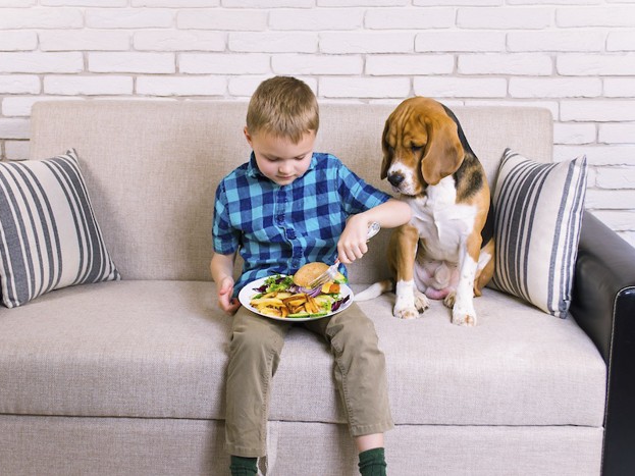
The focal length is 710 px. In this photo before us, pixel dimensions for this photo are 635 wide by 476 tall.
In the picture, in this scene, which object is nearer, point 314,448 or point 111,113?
point 314,448

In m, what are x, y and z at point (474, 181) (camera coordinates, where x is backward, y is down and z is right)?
(-2.16, -0.17, 0.47)

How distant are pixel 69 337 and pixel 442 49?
5.80ft

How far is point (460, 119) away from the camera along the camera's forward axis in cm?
248

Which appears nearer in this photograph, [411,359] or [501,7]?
[411,359]

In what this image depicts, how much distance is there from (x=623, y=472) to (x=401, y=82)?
1.63 meters

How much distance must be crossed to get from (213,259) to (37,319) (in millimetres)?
531

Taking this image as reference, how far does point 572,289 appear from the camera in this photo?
211 cm

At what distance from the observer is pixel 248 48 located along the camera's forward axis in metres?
2.80

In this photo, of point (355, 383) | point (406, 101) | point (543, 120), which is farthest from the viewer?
point (543, 120)

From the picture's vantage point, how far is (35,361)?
72.0 inches

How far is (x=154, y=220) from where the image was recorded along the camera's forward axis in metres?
2.48

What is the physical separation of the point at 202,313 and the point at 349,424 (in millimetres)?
593

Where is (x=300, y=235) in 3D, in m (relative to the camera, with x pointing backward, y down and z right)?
(-2.10, -0.01, -0.05)

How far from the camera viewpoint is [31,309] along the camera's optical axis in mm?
2100

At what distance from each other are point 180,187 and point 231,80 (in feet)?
1.91

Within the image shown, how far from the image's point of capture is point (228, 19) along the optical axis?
2.78 meters

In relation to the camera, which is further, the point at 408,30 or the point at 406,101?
the point at 408,30

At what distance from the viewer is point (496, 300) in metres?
2.27

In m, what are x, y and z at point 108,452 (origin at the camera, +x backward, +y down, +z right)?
(-1.86, 0.56, -0.55)

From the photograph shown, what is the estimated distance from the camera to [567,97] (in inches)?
111

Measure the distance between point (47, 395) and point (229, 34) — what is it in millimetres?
1580

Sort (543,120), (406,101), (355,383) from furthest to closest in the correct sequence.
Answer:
1. (543,120)
2. (406,101)
3. (355,383)
